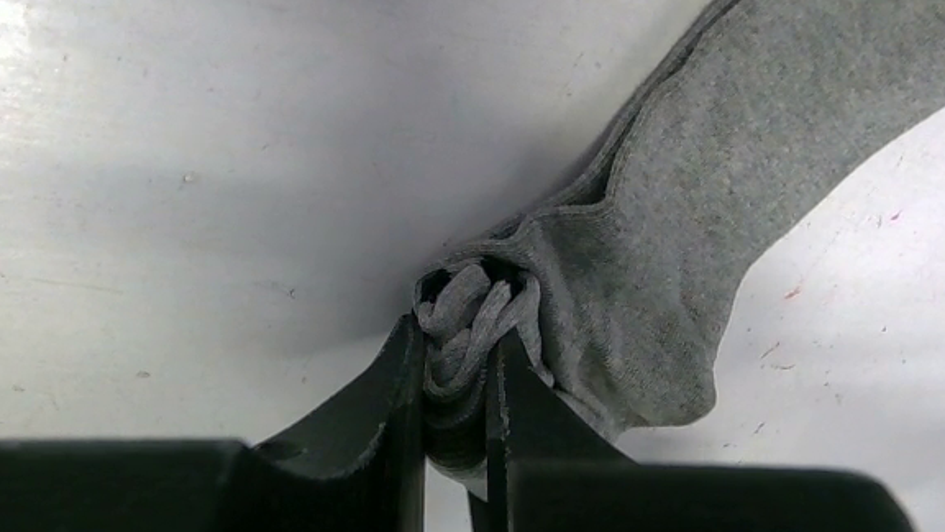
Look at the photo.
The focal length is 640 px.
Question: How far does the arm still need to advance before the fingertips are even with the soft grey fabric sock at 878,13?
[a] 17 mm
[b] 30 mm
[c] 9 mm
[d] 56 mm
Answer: d

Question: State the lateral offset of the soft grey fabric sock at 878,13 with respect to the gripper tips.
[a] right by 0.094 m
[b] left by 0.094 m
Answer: a

